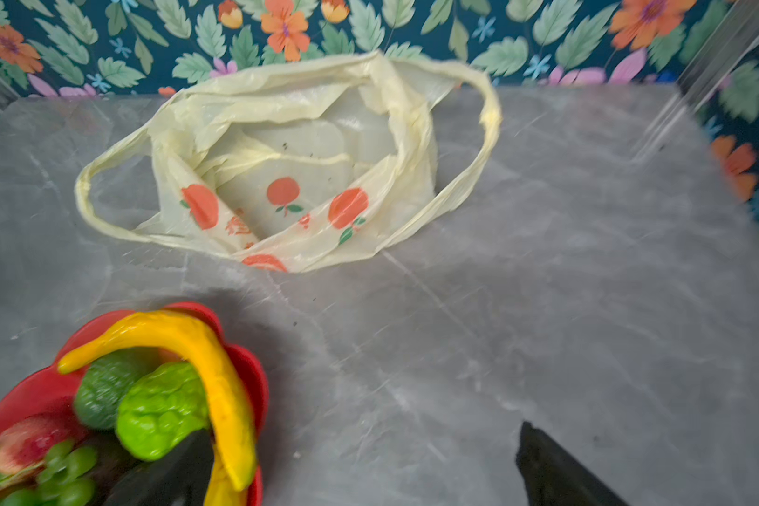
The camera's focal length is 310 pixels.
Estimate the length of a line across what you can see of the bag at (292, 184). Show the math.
Real size ≈ 20.5 cm
Endpoints: (275, 65), (305, 271)
Size in the image = √((305 - 275)² + (271 - 65)²) = 208 px
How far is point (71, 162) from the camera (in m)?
0.488
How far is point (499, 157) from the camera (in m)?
0.399
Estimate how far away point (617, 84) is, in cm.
44.3
